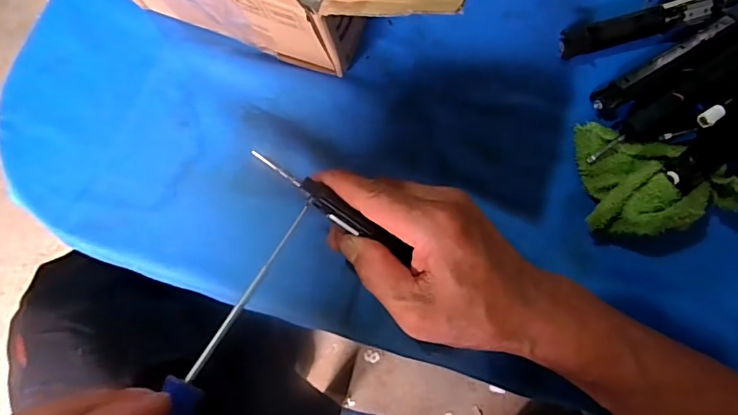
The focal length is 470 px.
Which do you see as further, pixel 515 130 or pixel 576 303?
pixel 515 130

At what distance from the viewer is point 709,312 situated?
301 millimetres

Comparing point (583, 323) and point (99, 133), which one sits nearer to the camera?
point (583, 323)

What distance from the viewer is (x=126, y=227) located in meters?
0.348

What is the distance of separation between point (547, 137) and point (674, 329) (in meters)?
0.158

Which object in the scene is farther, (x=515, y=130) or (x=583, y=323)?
(x=515, y=130)

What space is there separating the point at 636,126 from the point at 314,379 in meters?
0.758

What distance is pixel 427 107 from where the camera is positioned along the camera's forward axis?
13.31 inches

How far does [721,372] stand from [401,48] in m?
0.293

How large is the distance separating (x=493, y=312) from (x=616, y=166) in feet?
0.509

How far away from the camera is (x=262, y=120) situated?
343 millimetres

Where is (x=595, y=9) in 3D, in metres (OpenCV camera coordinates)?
(0.174, -0.152, 0.328)

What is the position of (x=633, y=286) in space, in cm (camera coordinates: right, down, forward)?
(18.6, 5.5, 31.0)

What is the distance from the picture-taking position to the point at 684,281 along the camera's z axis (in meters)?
0.305

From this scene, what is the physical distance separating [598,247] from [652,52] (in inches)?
5.98

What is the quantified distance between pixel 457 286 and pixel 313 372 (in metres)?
0.725

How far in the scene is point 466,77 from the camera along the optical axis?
0.337 m

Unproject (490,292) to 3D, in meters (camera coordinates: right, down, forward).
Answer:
(0.067, 0.045, 0.249)

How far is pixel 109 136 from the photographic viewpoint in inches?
13.89

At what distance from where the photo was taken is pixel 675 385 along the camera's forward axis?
23.9 cm

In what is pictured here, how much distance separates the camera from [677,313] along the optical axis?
30.3 centimetres
